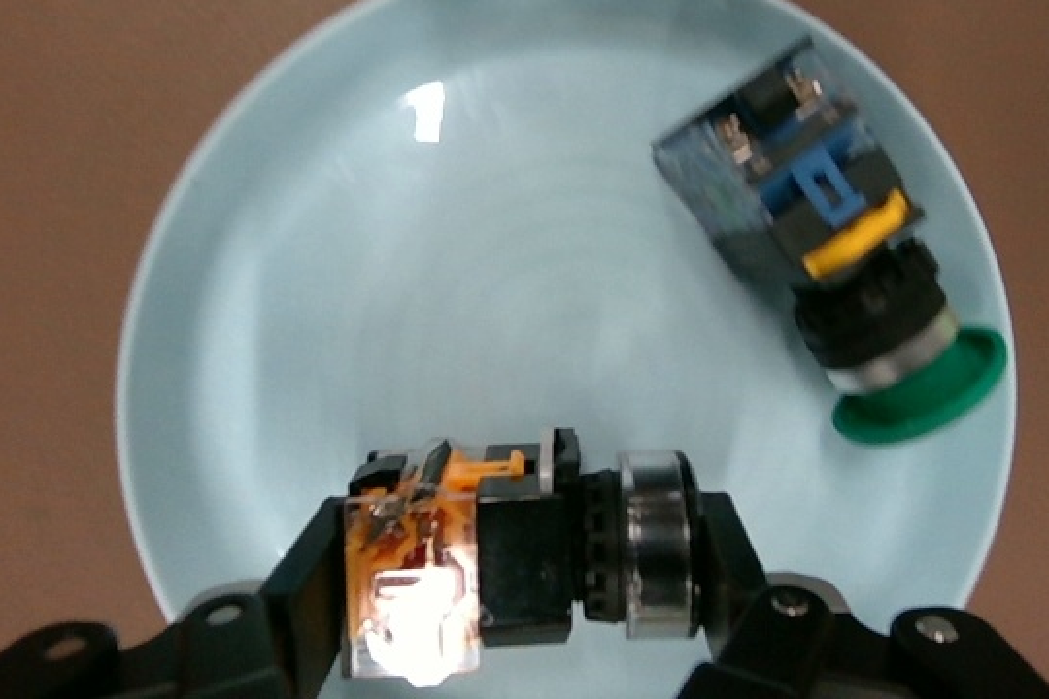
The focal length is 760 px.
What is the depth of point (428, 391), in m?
0.168
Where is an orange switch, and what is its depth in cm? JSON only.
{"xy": [504, 554], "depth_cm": 13.5}
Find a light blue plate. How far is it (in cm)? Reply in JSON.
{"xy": [438, 255], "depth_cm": 16.9}
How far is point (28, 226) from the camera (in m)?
0.162
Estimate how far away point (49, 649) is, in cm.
10.1
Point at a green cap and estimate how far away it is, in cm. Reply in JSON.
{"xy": [927, 391], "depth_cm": 15.1}
